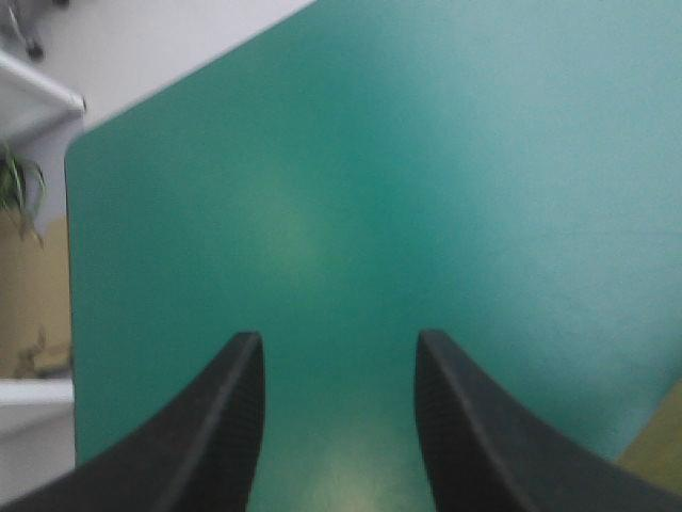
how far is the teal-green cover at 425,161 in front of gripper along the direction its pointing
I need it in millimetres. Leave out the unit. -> 322
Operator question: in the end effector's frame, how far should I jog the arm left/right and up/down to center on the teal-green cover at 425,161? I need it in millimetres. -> right 74 and down 29
